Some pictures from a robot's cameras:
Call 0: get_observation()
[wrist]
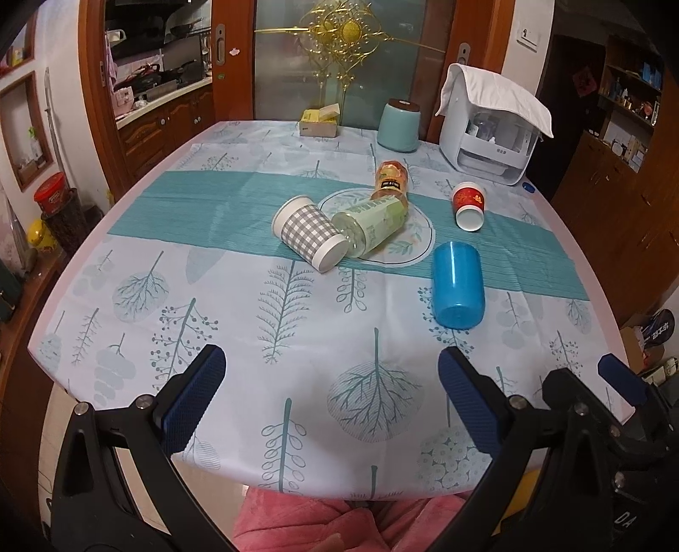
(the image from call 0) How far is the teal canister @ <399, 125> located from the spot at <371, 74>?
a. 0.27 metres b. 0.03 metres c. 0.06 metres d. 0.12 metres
a.
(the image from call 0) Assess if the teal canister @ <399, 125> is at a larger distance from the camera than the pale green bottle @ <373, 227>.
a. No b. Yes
b.
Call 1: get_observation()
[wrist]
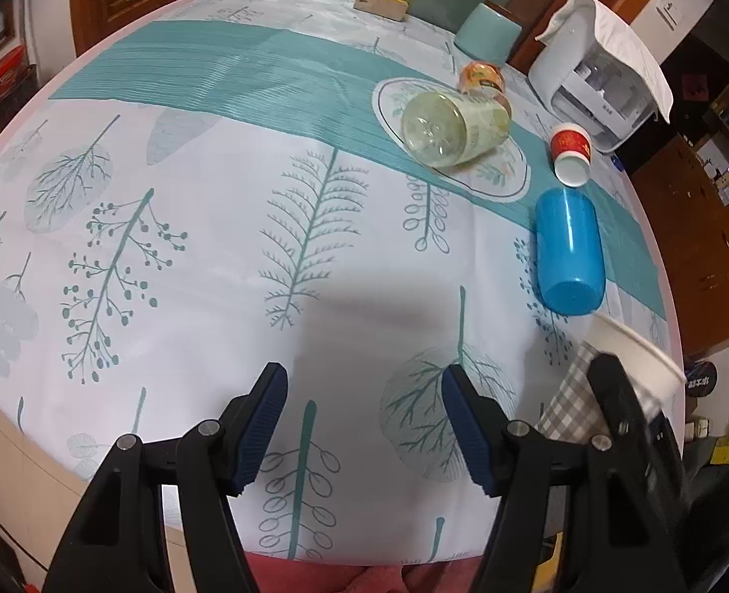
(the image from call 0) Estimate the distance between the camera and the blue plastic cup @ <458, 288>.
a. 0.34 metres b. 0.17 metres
a.
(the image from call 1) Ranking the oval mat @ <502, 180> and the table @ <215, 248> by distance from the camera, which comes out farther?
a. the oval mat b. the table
a.
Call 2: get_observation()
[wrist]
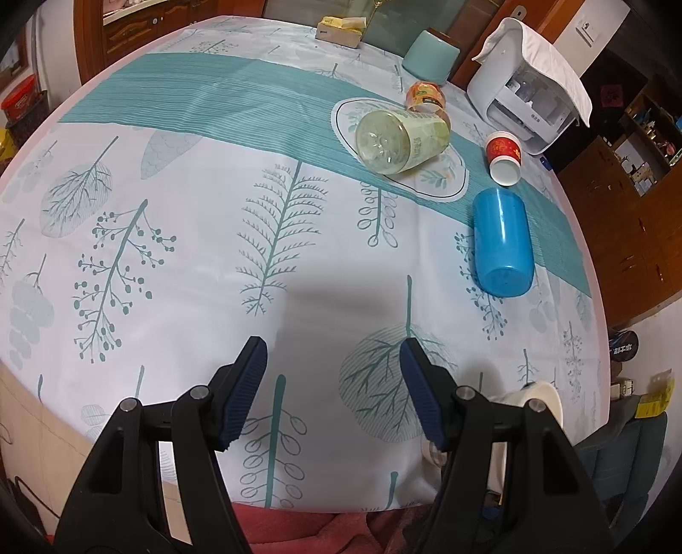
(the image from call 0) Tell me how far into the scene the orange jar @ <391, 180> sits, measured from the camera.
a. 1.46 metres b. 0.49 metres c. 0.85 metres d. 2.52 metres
b.
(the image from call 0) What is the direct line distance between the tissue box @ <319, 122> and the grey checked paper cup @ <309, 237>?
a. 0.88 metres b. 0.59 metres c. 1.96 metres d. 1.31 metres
b.
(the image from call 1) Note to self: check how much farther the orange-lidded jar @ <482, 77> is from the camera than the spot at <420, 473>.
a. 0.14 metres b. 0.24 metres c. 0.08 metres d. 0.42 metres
a.
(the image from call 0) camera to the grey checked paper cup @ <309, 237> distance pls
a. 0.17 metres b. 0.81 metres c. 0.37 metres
c.
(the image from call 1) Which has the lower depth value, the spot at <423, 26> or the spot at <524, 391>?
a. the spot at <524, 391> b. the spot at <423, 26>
a.
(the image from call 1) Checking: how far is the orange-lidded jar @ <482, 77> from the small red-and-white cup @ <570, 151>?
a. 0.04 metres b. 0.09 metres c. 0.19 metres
c.
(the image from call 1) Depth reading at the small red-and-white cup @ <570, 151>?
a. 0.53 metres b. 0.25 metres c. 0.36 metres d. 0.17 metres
c.
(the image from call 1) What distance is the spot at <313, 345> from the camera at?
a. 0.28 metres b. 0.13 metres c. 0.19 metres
c.
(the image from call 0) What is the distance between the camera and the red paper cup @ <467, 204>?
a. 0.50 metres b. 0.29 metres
a.
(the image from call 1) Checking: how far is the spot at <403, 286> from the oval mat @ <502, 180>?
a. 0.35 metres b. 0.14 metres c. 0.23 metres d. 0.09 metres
c.
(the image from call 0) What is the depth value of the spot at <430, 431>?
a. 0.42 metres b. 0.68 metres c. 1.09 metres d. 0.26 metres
d.
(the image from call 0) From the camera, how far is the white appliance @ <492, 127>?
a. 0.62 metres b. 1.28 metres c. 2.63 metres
a.
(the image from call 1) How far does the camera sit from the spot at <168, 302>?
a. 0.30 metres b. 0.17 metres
b.
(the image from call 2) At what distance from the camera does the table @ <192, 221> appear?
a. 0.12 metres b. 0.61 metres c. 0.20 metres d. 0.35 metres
c.
